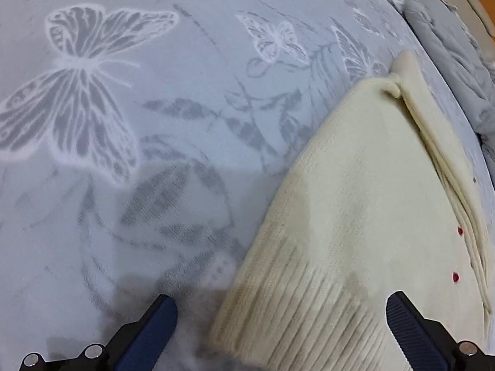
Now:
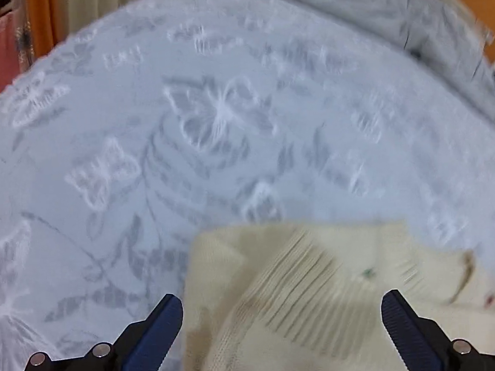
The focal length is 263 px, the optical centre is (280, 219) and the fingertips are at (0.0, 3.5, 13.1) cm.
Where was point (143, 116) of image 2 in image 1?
[315, 29]
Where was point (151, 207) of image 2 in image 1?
[311, 94]
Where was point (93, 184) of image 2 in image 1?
[264, 39]
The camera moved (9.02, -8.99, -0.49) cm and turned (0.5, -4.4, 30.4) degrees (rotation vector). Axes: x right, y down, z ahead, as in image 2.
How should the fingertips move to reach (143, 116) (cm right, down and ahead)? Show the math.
Same point in image 1: (315, 29)
Lens distortion: too large to triangulate
Depth ≈ 23.5 cm
Right of the camera ≈ -14.4 cm
Down from the camera ≈ -10.9 cm
Offset = (right, down, depth) - fingertips = (-14.4, -10.9, 23.5) - (0.0, 3.5, 13.1) = (-14.4, -14.4, 10.4) cm
If I closed now, would that point be between the fingertips? no
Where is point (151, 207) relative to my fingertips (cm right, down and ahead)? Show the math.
Same point in image 1: (311, 94)
Lens distortion: too large to triangulate
Depth ≈ 19.5 cm
Right of the camera ≈ -10.5 cm
Down from the camera ≈ -1.0 cm
Offset = (right, down, depth) - fingertips = (-10.5, -1.0, 19.5) - (0.0, 3.5, 13.1) = (-10.5, -4.5, 6.4) cm
If I closed now, would that point be between the fingertips? no
